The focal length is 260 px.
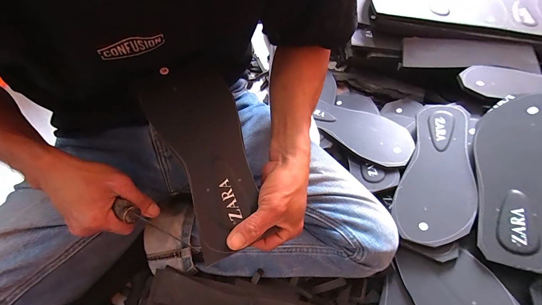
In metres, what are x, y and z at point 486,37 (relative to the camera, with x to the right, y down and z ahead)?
(0.414, -0.221, 0.492)

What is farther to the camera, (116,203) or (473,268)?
(473,268)

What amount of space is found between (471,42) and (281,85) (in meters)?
0.43

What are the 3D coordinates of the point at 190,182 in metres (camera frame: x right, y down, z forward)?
(-0.086, 0.032, 0.275)

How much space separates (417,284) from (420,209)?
0.10m

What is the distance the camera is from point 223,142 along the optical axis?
297 mm

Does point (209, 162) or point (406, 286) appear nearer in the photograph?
point (209, 162)

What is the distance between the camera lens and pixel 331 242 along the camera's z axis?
347 millimetres

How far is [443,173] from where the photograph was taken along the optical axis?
0.40 m

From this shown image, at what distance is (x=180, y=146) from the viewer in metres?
0.29

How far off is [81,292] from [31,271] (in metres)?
0.07

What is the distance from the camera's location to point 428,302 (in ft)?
1.11

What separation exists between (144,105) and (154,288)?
264mm

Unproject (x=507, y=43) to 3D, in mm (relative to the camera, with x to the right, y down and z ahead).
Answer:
(456, -209, 494)

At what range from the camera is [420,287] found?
0.35 m

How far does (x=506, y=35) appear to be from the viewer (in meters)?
0.48

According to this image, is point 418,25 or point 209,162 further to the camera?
point 418,25

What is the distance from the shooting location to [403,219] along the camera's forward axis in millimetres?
383

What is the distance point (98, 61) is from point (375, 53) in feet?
1.64

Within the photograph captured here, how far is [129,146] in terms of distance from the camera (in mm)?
369

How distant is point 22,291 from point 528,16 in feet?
3.05

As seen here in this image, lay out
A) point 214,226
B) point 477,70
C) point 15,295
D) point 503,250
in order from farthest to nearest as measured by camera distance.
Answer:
point 477,70 → point 503,250 → point 15,295 → point 214,226

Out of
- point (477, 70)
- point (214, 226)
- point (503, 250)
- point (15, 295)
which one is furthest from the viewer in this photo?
point (477, 70)
